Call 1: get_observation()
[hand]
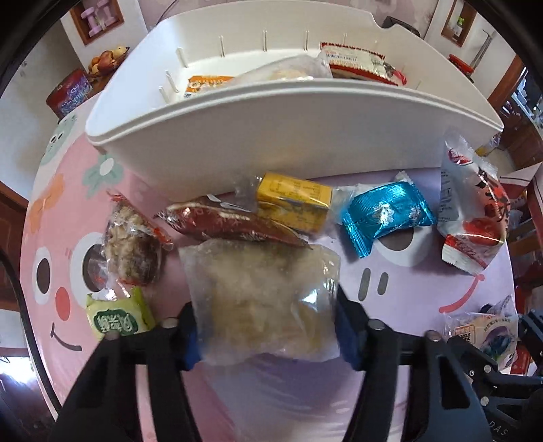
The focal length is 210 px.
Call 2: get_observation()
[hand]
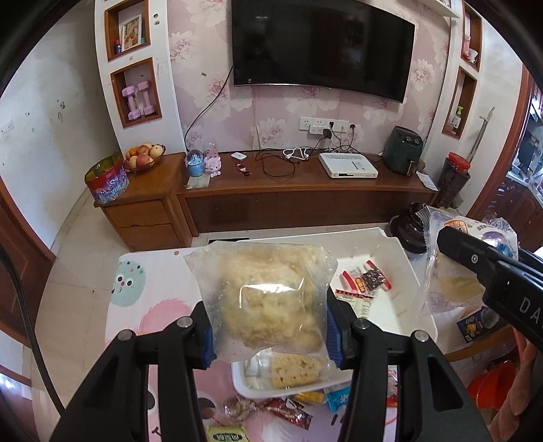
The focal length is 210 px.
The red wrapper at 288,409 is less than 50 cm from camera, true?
yes

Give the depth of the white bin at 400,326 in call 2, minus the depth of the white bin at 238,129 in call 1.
23.5 cm

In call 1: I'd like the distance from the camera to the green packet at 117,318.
9.8 cm

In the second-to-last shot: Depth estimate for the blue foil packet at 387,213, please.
11.7 cm

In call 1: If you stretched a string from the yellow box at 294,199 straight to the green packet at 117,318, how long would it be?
13.1 cm

